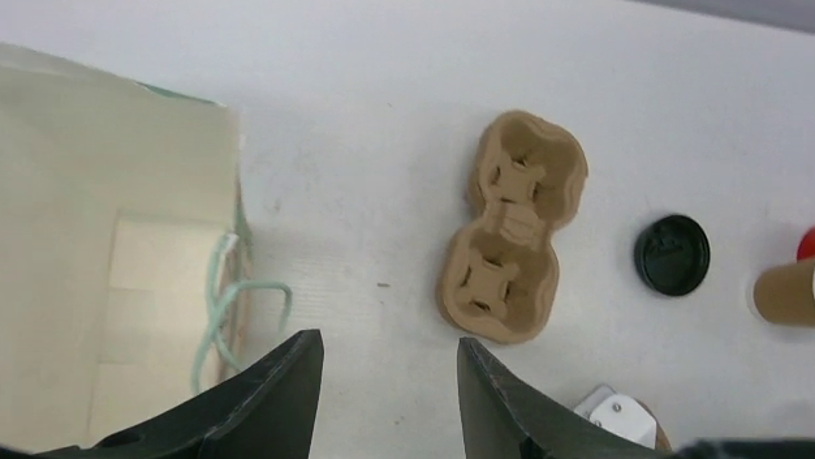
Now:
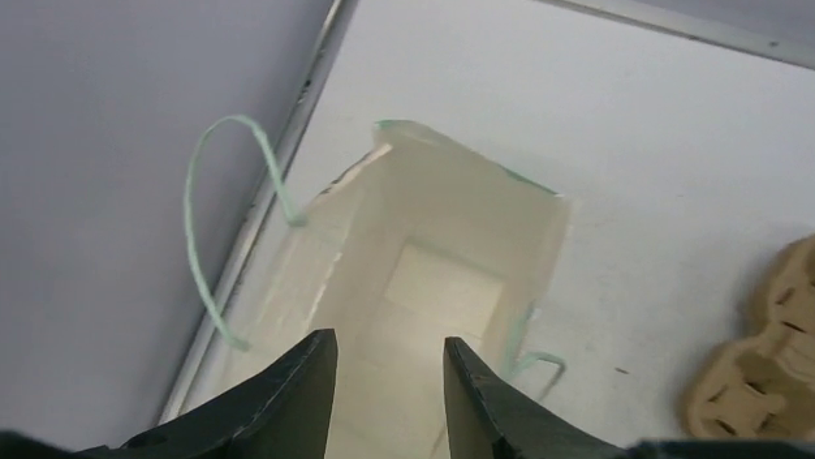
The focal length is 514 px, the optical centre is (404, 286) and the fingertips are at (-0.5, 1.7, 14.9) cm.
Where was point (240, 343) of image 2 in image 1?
out of view
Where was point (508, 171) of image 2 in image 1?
[152, 88]
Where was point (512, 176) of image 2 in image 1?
[160, 93]
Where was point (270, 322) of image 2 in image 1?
out of view
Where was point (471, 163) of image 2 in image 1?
[107, 87]
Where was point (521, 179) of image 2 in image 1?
[172, 95]
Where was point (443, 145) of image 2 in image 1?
[64, 71]
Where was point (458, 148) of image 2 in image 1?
[82, 70]
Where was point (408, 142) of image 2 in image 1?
[18, 77]
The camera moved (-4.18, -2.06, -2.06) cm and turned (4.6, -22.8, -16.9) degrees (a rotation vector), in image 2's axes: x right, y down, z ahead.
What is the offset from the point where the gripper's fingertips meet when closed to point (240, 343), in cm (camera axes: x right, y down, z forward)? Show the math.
Same point in image 1: out of view, so can't triangulate
Depth by eye ~ 28.0 cm
Right of the camera = (x - centre x) * depth / focal length = (240 - 404) * 28.0 / 514 = -8.9 cm
Down from the camera = (y - centre y) * depth / focal length = (343 - 286) * 28.0 / 514 = 3.1 cm
Offset = (right, down, depth) - fingertips = (-8.9, 3.1, 28.0) - (-0.5, 1.7, 14.9) = (-8.4, 1.4, 13.1) cm
Between the fingers? no
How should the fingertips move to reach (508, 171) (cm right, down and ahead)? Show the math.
Same point in image 1: (152, 88)
Lens distortion: small
With the camera's turn undone = (152, 88) rotated by (-4.6, 22.8, 16.9) degrees = (429, 119)
Disparity in x = 429 - 508 = -79 px
Pixels from centre = 429 - 404 = 25 px
Depth = (focal length * move right - pixels from centre * move ahead) / disparity = (514 * (-4.18) - 25 * (-2.06)) / (-79) = (-2148.52 - (-51.5)) / (-79) = -2097.02 / (-79) = 26.5 cm
Right of the camera = (x - centre x) * depth / focal length = (508 - 404) * 26.5 / 514 = 5.4 cm
Down from the camera = (y - centre y) * depth / focal length = (171 - 286) * 26.5 / 514 = -5.9 cm
Offset = (right, down, depth) - fingertips = (5.4, -5.9, 26.5) - (-0.5, 1.7, 14.9) = (5.9, -7.6, 11.6) cm
Between the fingers? no
